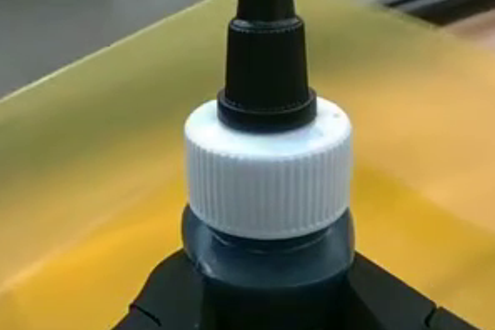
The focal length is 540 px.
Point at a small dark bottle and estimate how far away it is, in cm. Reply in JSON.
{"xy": [265, 194], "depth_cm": 7.8}
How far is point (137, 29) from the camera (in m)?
2.025
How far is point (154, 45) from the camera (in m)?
0.199
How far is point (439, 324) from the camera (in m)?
0.070
